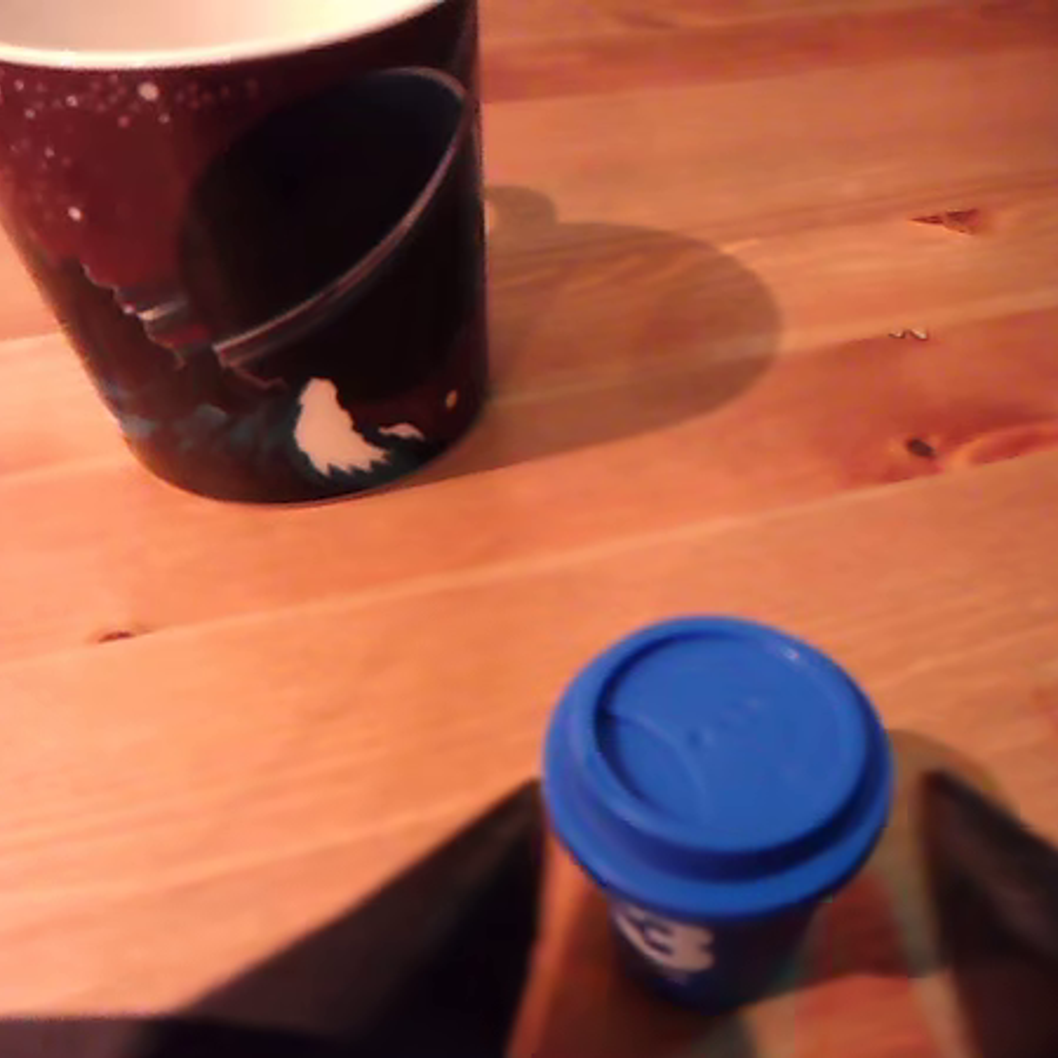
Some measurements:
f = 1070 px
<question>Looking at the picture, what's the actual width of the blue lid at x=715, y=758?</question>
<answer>1.4 inches</answer>
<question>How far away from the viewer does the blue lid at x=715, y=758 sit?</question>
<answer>4.2 inches</answer>
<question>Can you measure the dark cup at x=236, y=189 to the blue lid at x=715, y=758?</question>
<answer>4.0 inches</answer>
